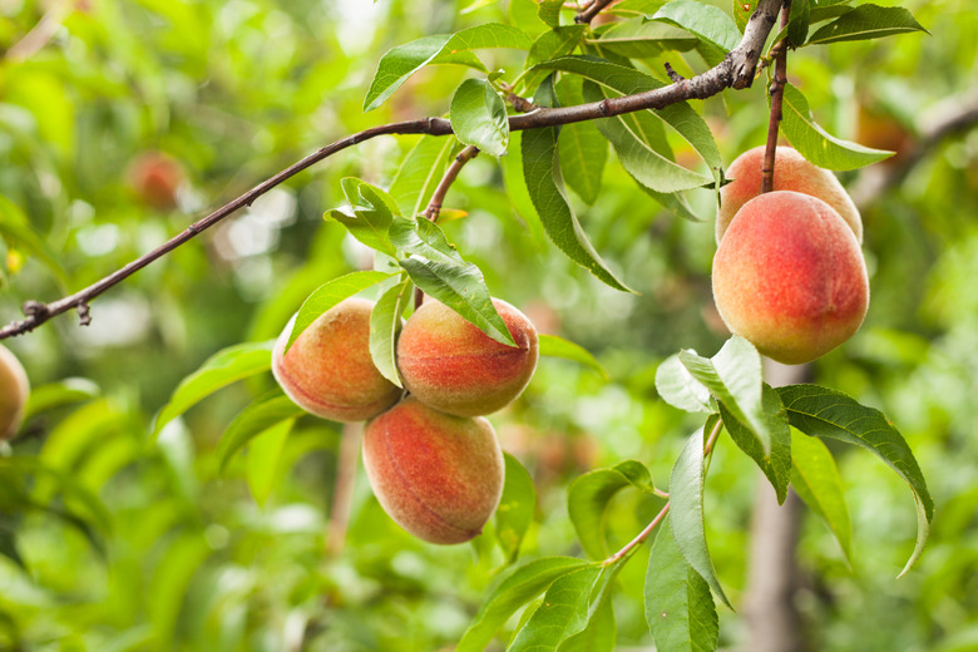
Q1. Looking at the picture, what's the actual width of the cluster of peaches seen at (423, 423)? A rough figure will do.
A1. 11 centimeters

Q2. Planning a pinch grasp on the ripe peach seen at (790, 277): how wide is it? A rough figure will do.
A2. 6 centimeters

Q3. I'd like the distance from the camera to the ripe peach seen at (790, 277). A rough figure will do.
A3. 45 centimeters

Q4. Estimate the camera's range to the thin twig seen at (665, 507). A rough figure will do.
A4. 52 centimeters

